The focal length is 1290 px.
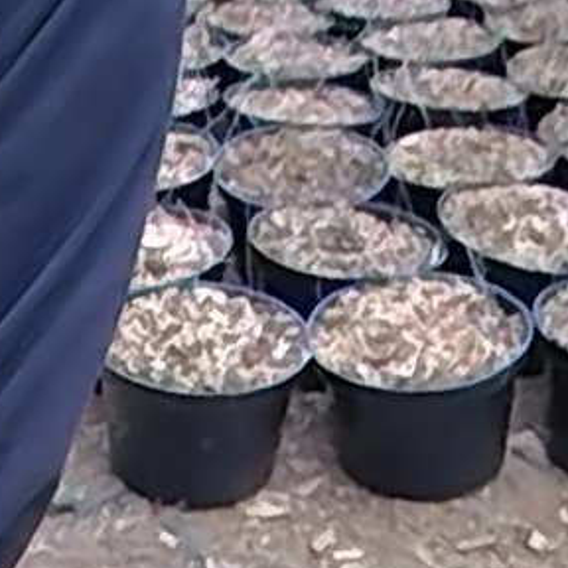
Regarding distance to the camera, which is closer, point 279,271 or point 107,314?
point 107,314

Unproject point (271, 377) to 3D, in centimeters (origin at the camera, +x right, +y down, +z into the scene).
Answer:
(-0.8, 5.9, 82.7)

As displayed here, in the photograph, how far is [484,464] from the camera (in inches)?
34.87

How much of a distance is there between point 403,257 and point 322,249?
0.060m

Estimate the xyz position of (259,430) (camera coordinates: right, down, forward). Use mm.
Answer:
(-17, 97, 856)

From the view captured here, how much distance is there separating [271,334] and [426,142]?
0.364m

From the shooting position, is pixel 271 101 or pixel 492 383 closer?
pixel 492 383

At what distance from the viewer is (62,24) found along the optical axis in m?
0.445

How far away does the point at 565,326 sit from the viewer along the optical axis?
86.2cm

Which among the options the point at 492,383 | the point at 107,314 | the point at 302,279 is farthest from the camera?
the point at 302,279

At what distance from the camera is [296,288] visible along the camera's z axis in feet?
3.046

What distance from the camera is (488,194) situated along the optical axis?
3.469ft

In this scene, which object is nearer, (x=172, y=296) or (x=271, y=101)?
(x=172, y=296)

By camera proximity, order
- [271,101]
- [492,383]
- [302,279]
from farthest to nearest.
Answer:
[271,101], [302,279], [492,383]

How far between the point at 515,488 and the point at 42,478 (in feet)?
1.478

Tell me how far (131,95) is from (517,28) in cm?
102.2

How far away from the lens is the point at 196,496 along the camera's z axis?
0.874m

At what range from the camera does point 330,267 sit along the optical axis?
3.145ft

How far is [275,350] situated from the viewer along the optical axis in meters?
0.850

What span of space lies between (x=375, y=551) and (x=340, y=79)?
584 millimetres

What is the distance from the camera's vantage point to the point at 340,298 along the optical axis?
919mm

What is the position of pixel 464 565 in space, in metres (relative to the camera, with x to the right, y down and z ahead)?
(0.112, 0.176, 0.830)

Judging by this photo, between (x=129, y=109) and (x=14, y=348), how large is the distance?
10.0cm
